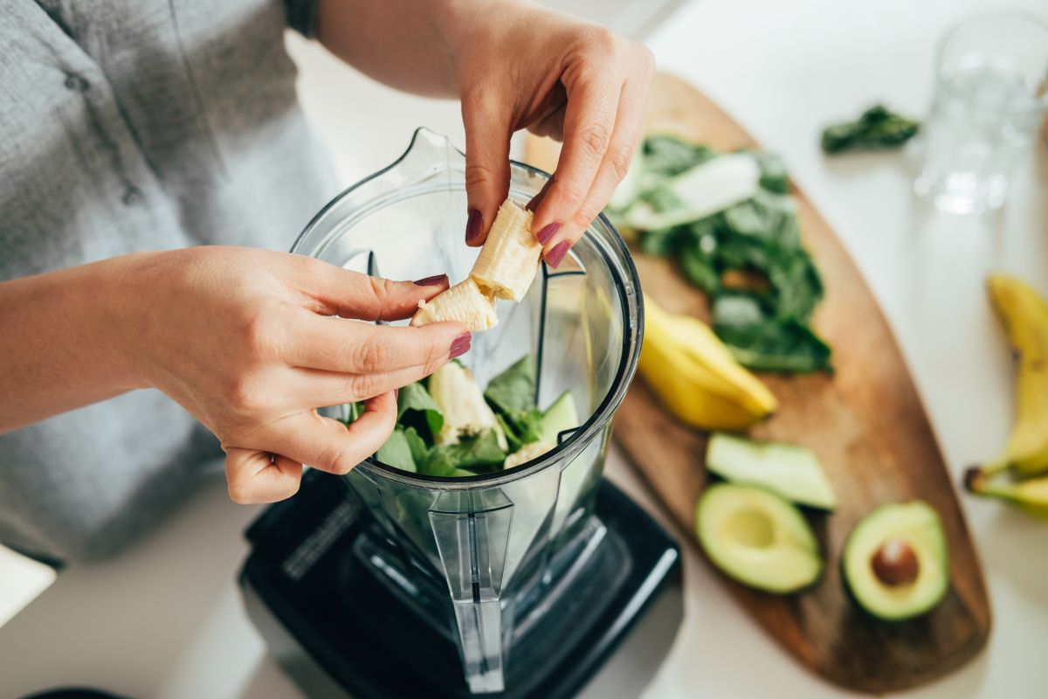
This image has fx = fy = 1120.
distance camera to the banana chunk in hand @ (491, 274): 473 mm
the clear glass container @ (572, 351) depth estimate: 568 mm
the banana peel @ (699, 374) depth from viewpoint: 710 mm
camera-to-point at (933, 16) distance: 944 mm
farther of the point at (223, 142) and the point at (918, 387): The point at (918, 387)
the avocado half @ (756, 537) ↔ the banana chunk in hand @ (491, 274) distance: 308 mm
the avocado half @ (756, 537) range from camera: 692 mm
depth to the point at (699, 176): 819 mm
